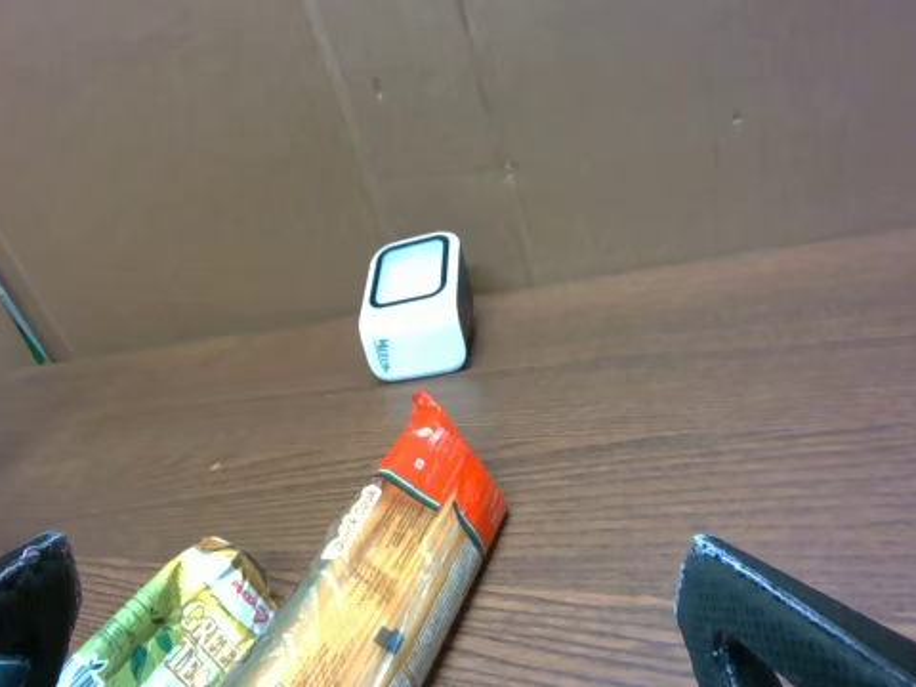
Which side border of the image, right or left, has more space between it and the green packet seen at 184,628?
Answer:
right
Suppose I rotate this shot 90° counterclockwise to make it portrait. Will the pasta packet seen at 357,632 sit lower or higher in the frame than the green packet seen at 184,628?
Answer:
higher
